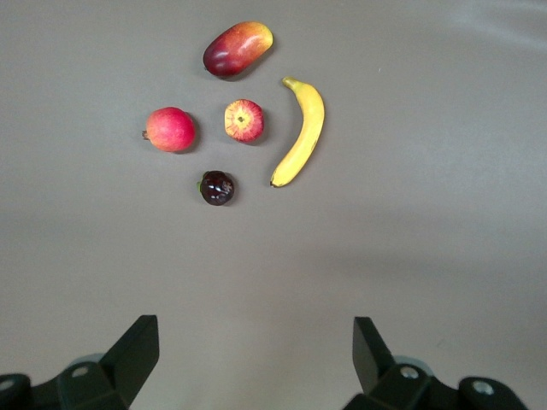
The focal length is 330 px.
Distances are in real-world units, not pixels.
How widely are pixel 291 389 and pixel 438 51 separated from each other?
0.694m

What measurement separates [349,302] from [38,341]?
63.3 cm

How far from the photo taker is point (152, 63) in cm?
58.9

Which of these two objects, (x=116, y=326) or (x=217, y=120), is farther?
(x=116, y=326)

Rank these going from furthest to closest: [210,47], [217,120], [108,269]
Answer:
[108,269] > [217,120] > [210,47]

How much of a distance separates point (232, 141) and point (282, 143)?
0.302 ft

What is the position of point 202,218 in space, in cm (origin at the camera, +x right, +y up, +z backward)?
(-13.8, -1.8, -62.4)

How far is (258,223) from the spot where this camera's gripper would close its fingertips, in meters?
0.459

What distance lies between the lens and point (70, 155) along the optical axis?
616 millimetres

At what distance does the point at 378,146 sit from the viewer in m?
0.595

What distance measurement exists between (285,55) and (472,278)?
538 mm

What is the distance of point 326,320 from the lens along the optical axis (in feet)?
2.107

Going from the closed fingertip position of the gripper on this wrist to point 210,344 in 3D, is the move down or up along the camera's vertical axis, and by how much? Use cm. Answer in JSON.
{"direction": "down", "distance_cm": 20.9}

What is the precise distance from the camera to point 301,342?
65.0 cm

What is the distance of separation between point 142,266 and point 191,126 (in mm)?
290

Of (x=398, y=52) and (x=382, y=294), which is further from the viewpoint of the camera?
(x=382, y=294)

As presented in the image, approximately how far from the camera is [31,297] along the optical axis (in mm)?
657

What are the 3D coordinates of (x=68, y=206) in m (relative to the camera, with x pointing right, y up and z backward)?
(-0.397, 0.005, -0.629)

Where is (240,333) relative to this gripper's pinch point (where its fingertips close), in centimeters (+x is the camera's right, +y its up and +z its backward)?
(-6.0, -18.5, -48.9)

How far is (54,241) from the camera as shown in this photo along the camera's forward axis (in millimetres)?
640

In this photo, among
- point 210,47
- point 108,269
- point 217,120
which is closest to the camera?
point 210,47

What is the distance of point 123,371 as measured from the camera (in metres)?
0.117

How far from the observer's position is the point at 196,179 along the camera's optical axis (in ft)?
2.017

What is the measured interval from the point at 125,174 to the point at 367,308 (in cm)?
52.6

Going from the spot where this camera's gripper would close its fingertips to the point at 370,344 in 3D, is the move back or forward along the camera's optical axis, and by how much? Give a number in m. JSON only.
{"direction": "back", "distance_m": 0.039}

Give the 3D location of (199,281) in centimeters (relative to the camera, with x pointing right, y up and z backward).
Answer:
(-14.8, -14.1, -64.1)

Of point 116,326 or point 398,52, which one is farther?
point 116,326
